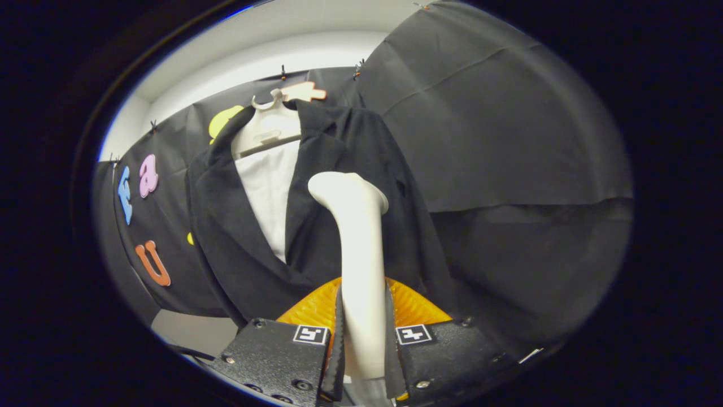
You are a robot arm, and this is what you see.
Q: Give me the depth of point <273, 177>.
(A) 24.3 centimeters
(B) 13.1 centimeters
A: A
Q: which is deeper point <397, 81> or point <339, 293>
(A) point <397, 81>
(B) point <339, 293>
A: A
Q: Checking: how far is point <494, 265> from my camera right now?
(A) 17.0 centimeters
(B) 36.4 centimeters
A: B
